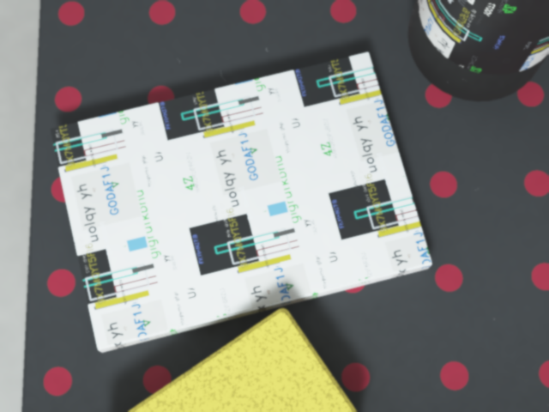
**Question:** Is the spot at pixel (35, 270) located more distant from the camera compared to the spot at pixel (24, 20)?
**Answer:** no

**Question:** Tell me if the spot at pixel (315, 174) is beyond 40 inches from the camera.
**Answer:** no

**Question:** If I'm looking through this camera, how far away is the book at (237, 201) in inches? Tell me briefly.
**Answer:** It's about 20.2 inches away.

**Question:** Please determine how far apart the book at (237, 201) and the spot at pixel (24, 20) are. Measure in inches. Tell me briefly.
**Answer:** Straight line: 38.0 inches.

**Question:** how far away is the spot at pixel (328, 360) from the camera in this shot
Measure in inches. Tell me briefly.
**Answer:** Roughly 19.9 inches from the viewpoint.

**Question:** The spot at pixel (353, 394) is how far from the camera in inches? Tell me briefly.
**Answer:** Maybe 19.8 inches.

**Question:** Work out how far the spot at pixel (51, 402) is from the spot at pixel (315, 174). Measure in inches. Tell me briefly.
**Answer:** Just about 7.0 inches.

